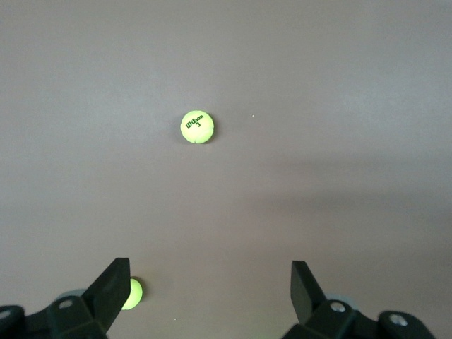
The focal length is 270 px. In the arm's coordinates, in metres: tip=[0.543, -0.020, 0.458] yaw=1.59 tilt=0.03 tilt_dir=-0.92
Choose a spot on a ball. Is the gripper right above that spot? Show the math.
Ball: at (196, 125)
Where the gripper would land: (228, 178)
Offset right in the image ≈ -0.060 m
Offset up in the image ≈ 0.117 m
Image right, in the arm's axes = (cos(yaw), sin(yaw)) = (cos(1.59), sin(1.59)) = (-0.019, 1.000)
Image up, in the arm's axes = (-sin(yaw), cos(yaw)) = (-1.000, -0.019)
Move = offset right × image right + offset up × image up = -0.060 × (-0.019, 1.000) + 0.117 × (-1.000, -0.019) = (-0.116, -0.062) m
Goal = tip + move = (0.543, -0.020) + (-0.116, -0.062) = (0.427, -0.082) m
Distance to move = √((-0.116)² + (-0.062)²) = 0.132 m
Lined up (within 0.02 m)? 0.132 ≥ 0.02, so no
